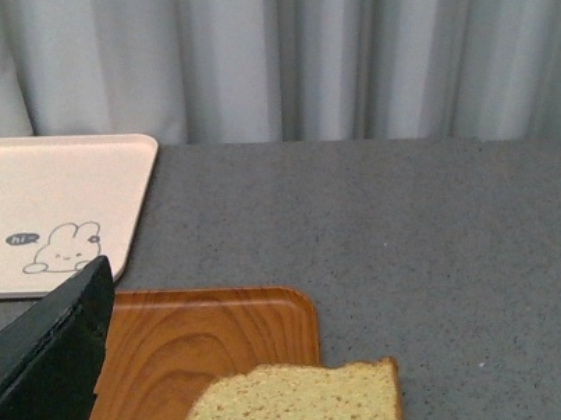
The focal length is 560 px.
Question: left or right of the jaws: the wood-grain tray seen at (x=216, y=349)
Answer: left

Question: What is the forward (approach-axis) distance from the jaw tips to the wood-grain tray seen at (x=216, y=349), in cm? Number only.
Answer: 21.9

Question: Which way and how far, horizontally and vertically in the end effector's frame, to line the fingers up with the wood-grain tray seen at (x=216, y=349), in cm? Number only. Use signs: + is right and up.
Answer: [-6.2, -28.6]

